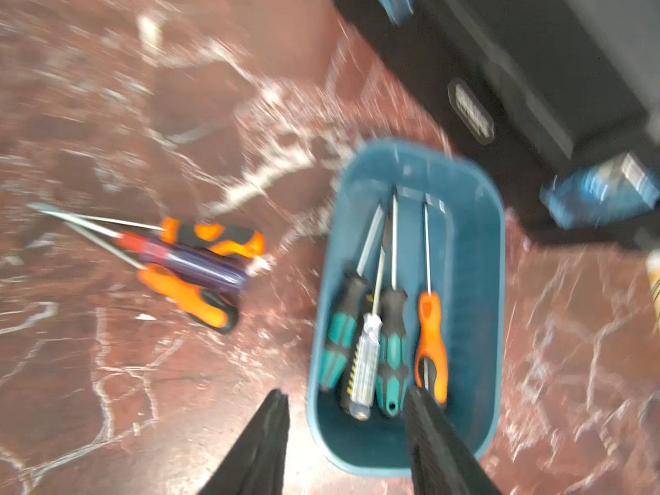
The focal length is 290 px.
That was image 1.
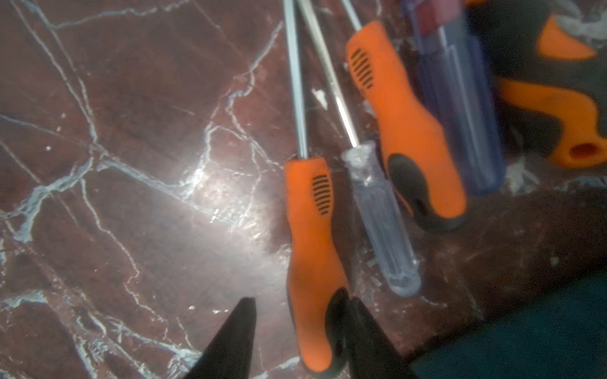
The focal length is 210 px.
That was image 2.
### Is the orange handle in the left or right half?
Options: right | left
right

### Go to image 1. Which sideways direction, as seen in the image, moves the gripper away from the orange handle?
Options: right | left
right

